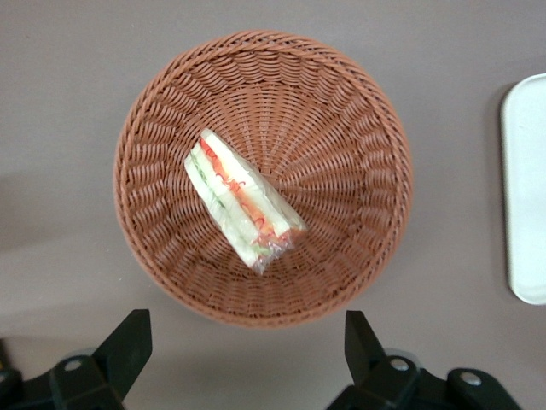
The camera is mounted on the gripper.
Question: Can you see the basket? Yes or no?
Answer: yes

